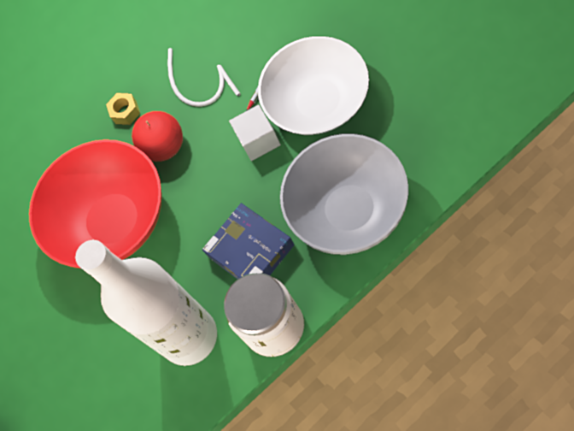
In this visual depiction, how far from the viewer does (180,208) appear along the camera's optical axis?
3.881 ft

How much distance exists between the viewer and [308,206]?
3.714 ft

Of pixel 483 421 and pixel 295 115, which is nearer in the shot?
pixel 295 115

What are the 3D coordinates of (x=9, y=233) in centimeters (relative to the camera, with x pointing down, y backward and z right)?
(2.4, -122.3, -38.4)

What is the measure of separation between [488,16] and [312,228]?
1.279ft

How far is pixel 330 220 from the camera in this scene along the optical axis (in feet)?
3.69

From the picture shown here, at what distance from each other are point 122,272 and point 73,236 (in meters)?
0.34

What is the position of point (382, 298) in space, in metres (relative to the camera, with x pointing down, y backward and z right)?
(0.170, -1.792, 0.196)

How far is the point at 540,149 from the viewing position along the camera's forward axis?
184.5 cm

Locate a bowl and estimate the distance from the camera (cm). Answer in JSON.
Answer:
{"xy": [344, 194], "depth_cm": 113.6}

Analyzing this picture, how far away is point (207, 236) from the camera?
115.8 cm

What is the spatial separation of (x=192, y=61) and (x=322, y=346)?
73.6cm

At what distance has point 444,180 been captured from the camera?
1.12m

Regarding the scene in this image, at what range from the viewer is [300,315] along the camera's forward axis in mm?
1059

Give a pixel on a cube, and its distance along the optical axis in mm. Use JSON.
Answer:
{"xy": [254, 132], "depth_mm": 1151}

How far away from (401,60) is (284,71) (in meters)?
0.16

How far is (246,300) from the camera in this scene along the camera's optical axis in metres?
1.00

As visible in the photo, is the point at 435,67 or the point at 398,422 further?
the point at 398,422

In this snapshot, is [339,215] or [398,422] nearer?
[339,215]

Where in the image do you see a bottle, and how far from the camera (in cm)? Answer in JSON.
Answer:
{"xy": [149, 304], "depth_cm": 91.7}
